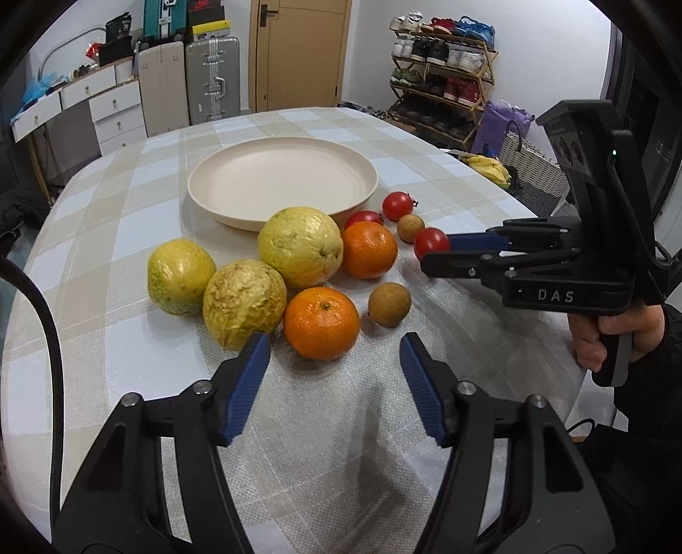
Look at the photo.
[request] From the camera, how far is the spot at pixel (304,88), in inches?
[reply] 96.7
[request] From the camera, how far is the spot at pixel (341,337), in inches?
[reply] 5.3
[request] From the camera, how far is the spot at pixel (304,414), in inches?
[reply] 5.0
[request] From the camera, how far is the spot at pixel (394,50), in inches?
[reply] 56.1
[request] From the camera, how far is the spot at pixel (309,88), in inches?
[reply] 97.6
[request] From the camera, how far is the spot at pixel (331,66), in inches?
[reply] 93.0
